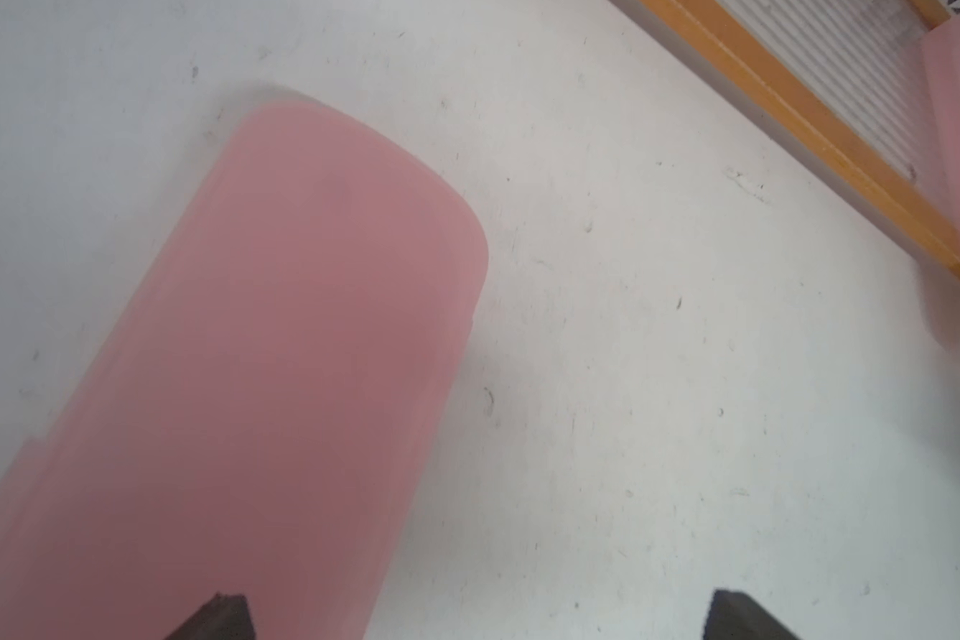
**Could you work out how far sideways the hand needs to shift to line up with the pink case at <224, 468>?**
left 2.2 inches

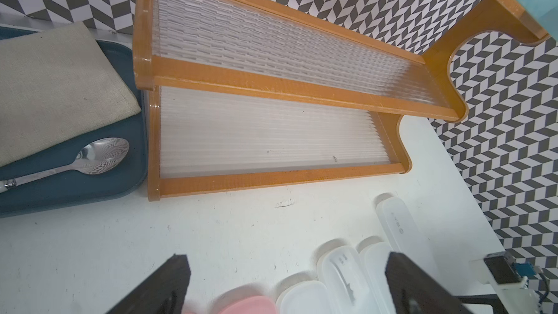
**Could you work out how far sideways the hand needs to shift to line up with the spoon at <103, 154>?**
left 7.7 inches

